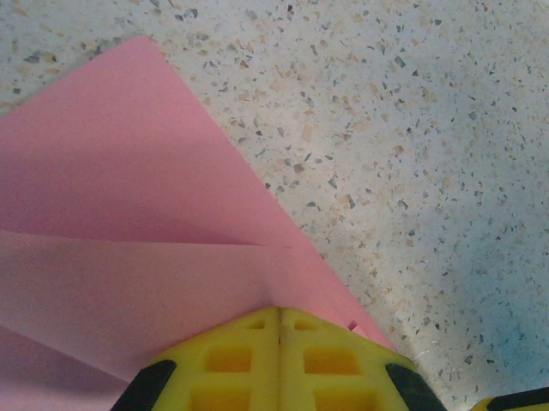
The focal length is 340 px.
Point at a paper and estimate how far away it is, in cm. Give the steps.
Location: (118, 167)
Opposite edges: (50, 347), (260, 181)
Span in the image = √((260 - 50)² + (347 - 181)²) = 268 px
Physical span ≈ 6.3 cm
Distance = focal length × physical span / span in the image = 340 × 6.3 / 268 = 8.0 cm
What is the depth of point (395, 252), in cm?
11.4
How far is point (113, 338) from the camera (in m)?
0.077
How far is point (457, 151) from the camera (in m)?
0.129
